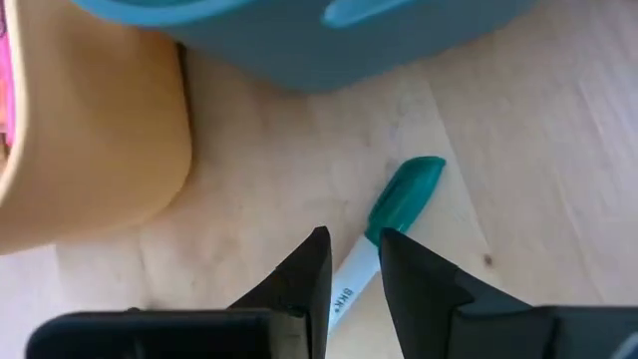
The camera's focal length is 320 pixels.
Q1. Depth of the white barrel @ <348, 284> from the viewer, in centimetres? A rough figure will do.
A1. 12 centimetres

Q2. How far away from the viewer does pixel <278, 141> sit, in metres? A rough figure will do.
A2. 0.14 metres

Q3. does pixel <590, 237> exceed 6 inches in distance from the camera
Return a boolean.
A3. false

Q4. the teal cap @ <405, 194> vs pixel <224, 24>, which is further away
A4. the teal cap @ <405, 194>

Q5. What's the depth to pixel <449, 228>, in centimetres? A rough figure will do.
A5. 12 centimetres

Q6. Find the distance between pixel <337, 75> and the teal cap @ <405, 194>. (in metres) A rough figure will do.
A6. 0.05 metres

